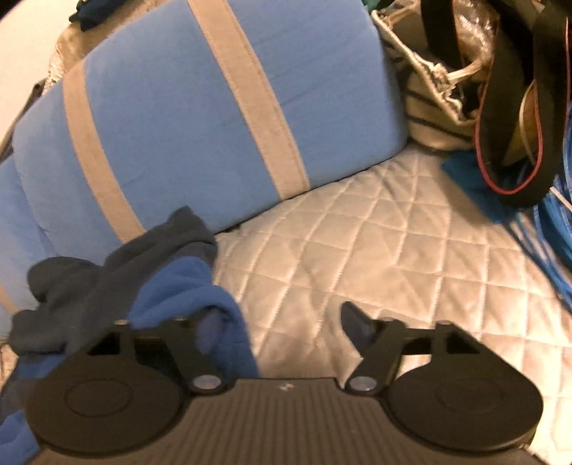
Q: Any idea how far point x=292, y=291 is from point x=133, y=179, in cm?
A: 23.5
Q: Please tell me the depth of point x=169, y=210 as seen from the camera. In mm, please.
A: 314
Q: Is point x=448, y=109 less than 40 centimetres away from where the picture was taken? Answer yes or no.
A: yes
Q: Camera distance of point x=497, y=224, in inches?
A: 8.3
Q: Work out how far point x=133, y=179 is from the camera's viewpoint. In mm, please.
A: 288
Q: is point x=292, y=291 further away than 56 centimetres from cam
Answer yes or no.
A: no
